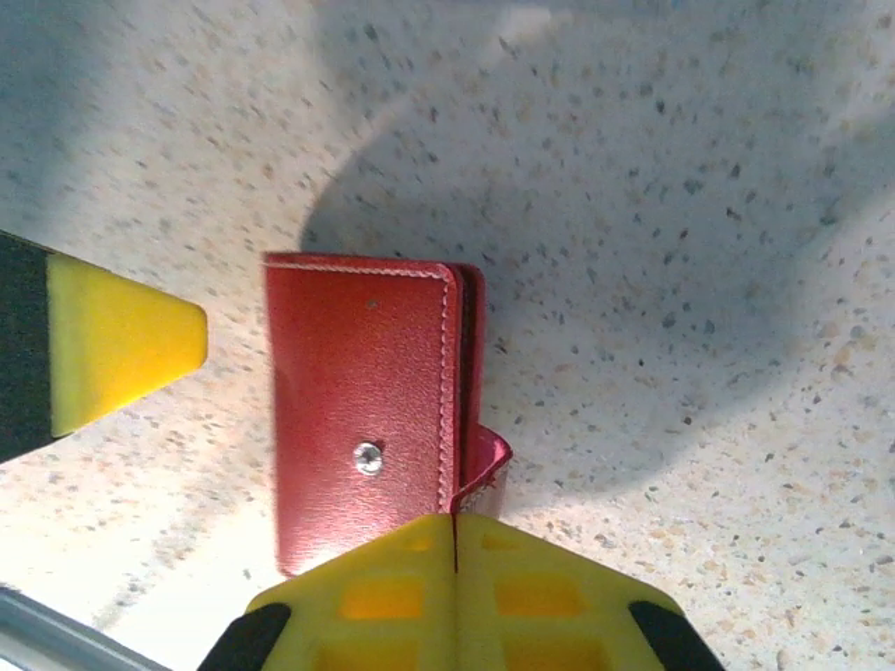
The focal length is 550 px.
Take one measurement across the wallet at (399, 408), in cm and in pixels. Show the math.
True size: about 6.2 cm
Edge pixels: (274, 414), (479, 405)
Apparent size = sqrt((479 - 274)^2 + (414 - 405)^2) = 205 px
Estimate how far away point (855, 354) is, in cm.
13.2
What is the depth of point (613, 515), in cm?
15.9
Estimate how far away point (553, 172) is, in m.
0.146
